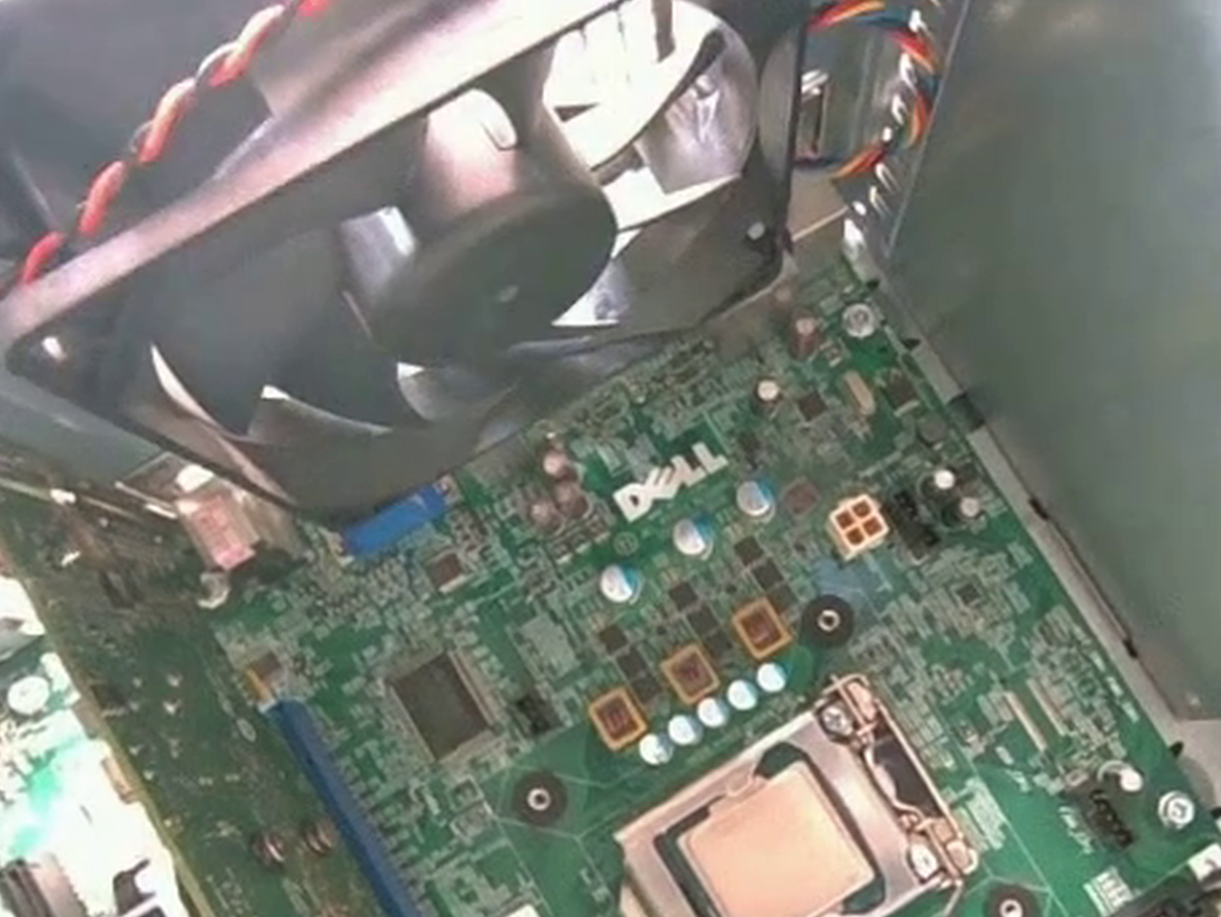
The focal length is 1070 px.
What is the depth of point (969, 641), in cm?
24.4
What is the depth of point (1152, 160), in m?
0.15
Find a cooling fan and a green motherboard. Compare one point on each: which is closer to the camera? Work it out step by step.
Cooling fan: pixel (509, 176), depth ≈ 13.5 cm
Green motherboard: pixel (617, 611), depth ≈ 24.2 cm
Compare the depths: 13.5 < 24.2
Closer: cooling fan
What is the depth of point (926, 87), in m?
0.19
